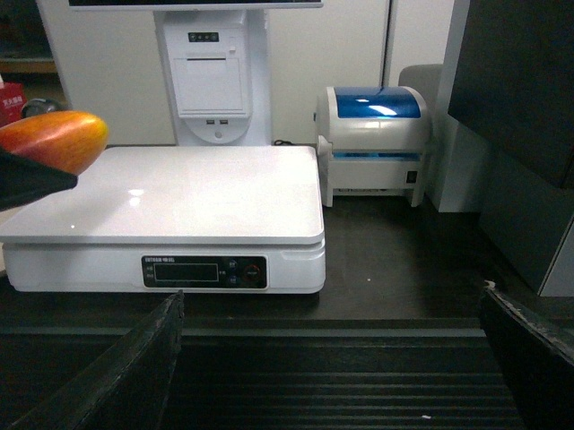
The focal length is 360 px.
(1) what's the side-to-side gap from the fingers to the mango
(Unit: cm)
Solution: Probably 19.2 cm left.
(2) What forward advance puts the fingertips level with the mango in cm?
Solution: Looks like 19.9 cm.
